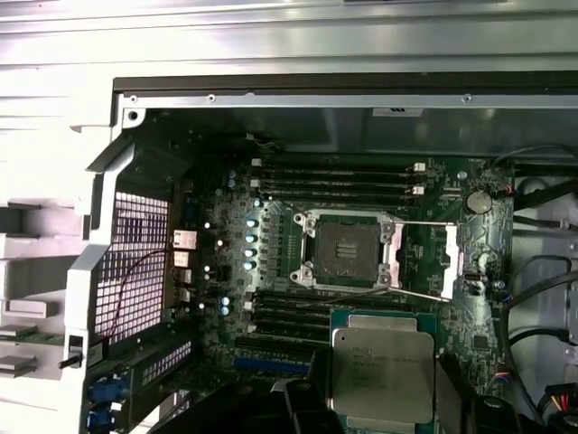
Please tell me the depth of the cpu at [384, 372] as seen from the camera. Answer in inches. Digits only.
5.3

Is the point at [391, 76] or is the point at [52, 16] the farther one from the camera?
point at [52, 16]

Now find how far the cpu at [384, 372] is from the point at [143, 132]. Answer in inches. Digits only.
6.8

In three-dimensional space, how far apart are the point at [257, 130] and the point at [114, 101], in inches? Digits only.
3.5

